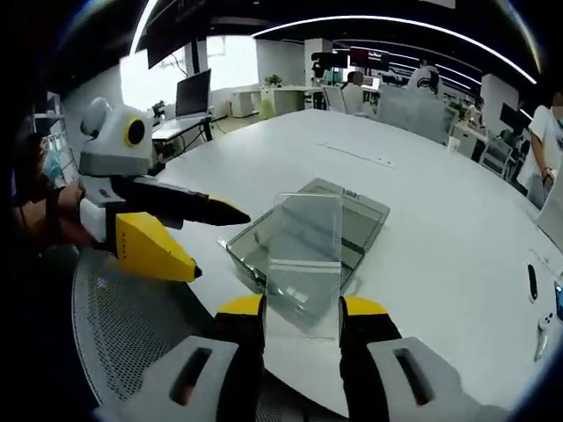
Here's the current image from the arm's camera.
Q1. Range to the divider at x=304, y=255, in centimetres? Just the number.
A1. 12

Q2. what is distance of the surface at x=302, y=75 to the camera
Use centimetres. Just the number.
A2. 467

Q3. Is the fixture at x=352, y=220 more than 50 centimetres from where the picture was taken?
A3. No

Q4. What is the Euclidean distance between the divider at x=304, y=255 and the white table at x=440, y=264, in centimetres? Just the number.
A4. 29

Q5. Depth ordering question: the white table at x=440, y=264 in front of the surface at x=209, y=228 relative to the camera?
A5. Yes

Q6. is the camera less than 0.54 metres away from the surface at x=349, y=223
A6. Yes

